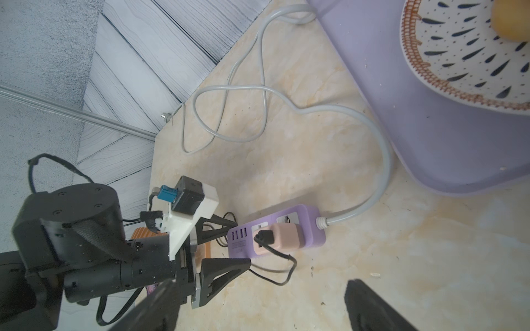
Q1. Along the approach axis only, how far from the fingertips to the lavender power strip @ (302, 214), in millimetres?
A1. Around 112 millimetres.

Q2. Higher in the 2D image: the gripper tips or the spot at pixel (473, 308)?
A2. The gripper tips.

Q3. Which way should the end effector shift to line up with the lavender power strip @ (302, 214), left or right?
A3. Right.

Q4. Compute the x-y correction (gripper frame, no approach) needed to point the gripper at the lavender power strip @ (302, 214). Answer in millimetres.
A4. Right: 46 millimetres, down: 53 millimetres.

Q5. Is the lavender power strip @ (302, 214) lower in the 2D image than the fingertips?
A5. No.

